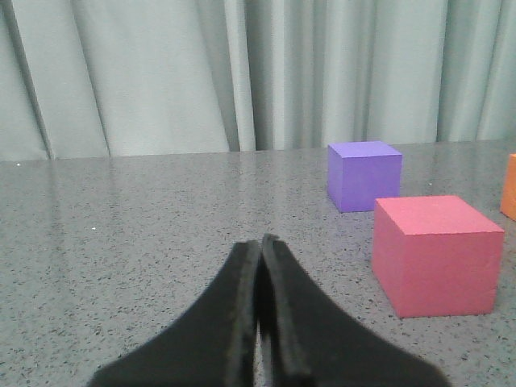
The physical width of the purple cube near [363, 174] comes out to 7.8 centimeters.
Measured in 3D, the distance from the pinkish-red cube near [435, 254] to the purple cube near [363, 174] is 16.6 centimeters.
